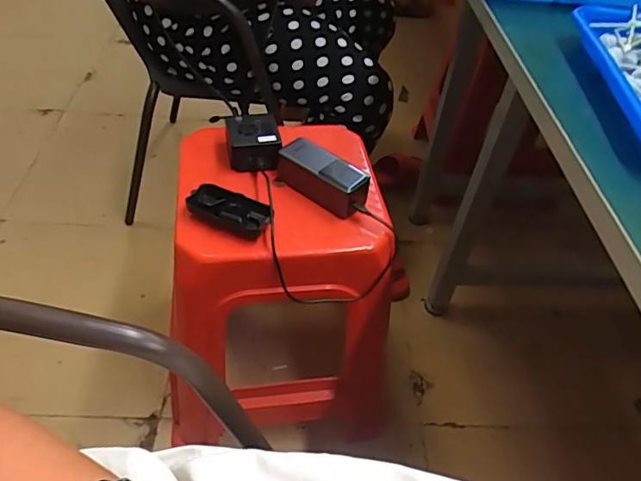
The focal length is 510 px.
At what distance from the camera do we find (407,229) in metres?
1.435

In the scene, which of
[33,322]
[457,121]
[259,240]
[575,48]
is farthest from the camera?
[457,121]

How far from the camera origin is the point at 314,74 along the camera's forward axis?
101.4 cm

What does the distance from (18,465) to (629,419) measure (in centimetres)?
112.8

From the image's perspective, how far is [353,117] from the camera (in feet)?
3.347

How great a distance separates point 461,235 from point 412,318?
10.50 inches

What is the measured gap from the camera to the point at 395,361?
1.084 metres

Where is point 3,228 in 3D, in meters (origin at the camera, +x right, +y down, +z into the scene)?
(-0.847, -0.031, 1.362)

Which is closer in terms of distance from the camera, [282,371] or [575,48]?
[575,48]

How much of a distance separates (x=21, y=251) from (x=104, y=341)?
1.134m

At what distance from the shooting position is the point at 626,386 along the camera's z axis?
1093 millimetres

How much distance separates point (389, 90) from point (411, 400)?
2.064 feet

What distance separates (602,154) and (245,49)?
2.589ft

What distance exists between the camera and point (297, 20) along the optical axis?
99.8cm

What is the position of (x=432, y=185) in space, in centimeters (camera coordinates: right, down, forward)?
(30.1, -14.7, 136.9)

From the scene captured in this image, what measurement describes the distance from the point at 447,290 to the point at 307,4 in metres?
0.700

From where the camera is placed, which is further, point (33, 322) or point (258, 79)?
point (258, 79)

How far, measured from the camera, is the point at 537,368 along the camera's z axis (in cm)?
113.5

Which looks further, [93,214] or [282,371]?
[93,214]

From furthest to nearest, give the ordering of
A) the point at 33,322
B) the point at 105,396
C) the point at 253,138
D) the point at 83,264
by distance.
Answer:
the point at 83,264, the point at 105,396, the point at 253,138, the point at 33,322

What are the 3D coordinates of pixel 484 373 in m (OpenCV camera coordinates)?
(0.360, 0.292, 1.120)

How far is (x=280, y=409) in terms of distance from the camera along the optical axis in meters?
0.853

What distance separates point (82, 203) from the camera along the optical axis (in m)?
1.383
